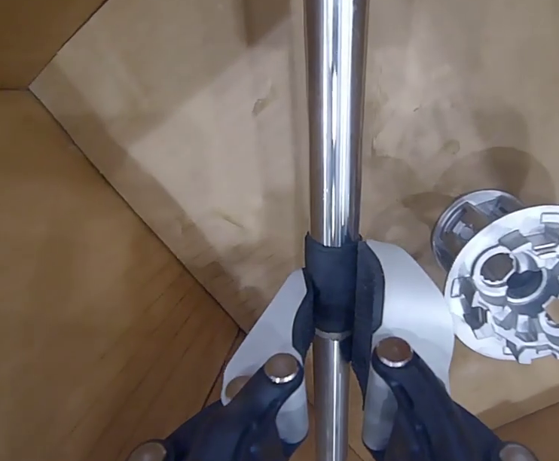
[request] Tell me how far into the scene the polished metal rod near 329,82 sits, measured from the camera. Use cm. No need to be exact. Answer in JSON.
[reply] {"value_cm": 9}
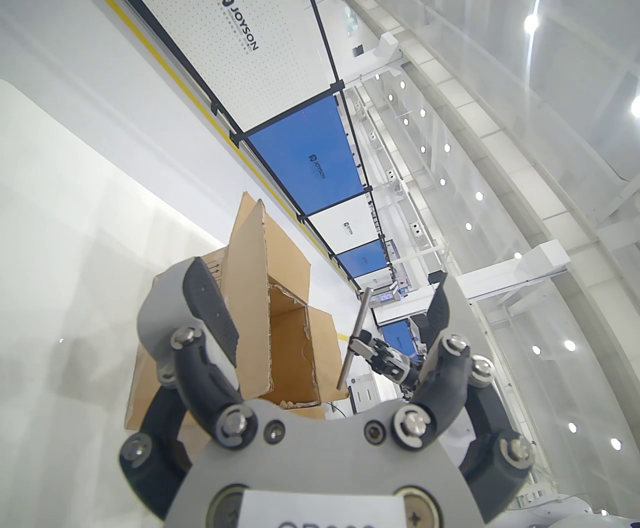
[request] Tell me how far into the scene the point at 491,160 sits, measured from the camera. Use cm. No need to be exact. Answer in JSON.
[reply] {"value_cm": 565}
